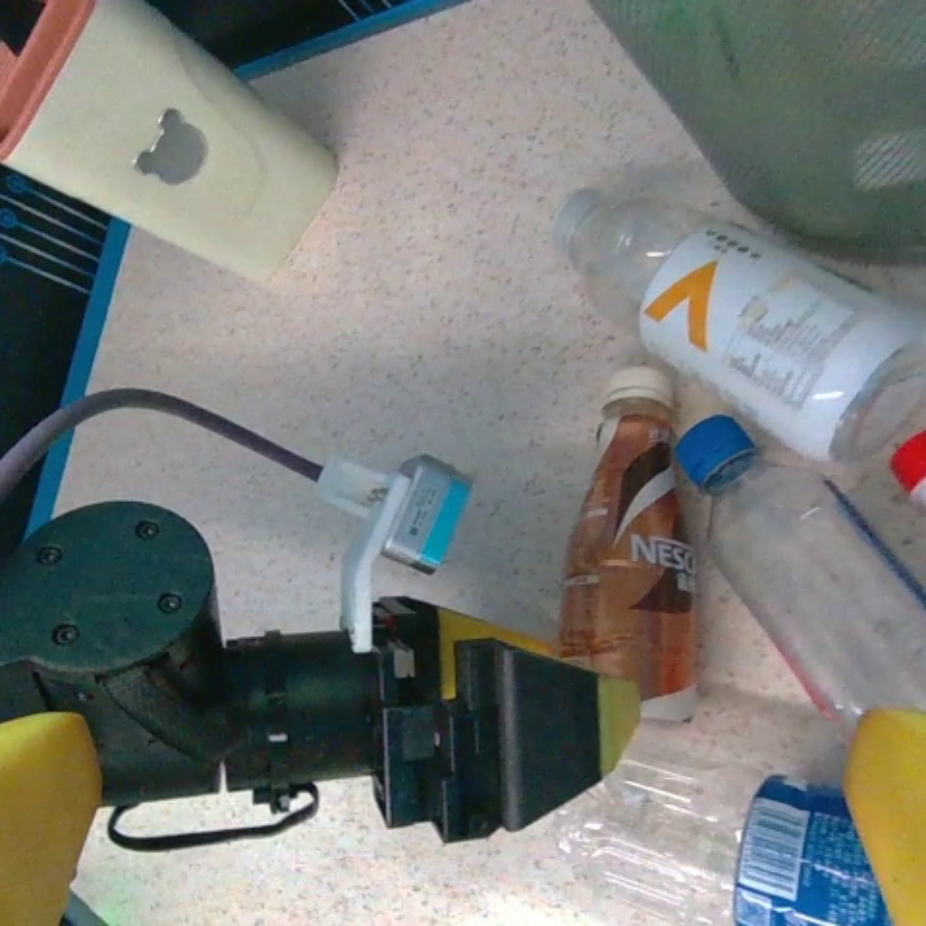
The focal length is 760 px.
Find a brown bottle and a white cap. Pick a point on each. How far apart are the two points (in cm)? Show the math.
Brown bottle: at (629, 593), depth ≈ 30.7 cm
White cap: at (637, 381), depth ≈ 35.6 cm
Gap across the image ≈ 9.3 cm
Depth gap = 35.6 - 30.7 = 4.9 cm
Straight-line distance = √(gap across the image² + depth gap²) = √(9.3² + 4.9²) = 10.5 cm
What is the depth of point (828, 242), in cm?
32.8
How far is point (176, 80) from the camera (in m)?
0.464
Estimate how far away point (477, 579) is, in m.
0.421
